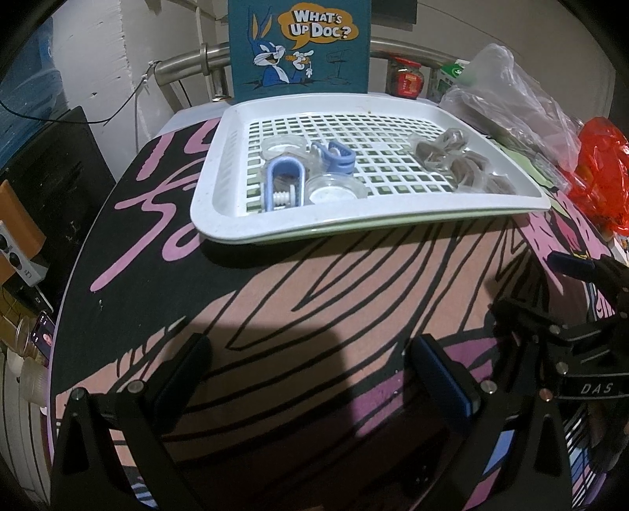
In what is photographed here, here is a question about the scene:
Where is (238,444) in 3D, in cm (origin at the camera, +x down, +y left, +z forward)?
(8.1, 3.3, 8.4)

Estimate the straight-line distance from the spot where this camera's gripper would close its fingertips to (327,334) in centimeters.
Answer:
1.5

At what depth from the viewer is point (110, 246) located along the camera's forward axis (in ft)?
0.508

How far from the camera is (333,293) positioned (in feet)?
0.437

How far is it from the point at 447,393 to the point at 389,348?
0.150ft

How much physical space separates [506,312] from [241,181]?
211 mm

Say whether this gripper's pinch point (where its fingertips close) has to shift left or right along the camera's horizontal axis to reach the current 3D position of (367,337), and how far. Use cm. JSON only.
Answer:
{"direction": "right", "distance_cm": 2.9}

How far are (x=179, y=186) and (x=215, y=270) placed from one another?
118 mm

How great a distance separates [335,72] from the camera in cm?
34.9

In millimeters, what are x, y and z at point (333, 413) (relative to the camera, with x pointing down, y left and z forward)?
(67, -10, 95)

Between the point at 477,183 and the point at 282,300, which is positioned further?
the point at 477,183

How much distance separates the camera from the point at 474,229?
16.5 centimetres

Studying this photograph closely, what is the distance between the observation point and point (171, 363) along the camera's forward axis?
7.9cm

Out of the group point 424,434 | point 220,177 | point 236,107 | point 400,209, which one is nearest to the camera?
point 424,434

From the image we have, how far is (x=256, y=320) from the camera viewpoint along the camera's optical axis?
4.86 inches

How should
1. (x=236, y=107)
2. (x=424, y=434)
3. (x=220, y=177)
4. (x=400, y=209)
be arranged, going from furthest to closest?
(x=236, y=107) > (x=220, y=177) > (x=400, y=209) > (x=424, y=434)

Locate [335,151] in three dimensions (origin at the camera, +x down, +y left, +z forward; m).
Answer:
(-0.091, -0.019, 0.177)

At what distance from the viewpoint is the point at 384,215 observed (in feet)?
0.384

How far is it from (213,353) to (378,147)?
9.06 inches

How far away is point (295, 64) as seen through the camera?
329mm

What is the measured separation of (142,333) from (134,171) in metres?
0.236

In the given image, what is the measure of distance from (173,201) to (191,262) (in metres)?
0.081

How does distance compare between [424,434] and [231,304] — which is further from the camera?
[231,304]

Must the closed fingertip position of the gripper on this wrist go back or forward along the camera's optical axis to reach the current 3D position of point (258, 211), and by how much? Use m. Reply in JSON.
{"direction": "forward", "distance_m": 0.027}

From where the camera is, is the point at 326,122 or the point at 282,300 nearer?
the point at 282,300

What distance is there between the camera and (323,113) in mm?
277

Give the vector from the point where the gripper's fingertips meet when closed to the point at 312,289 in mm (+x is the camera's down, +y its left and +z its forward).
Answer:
(-21, -1, 4)
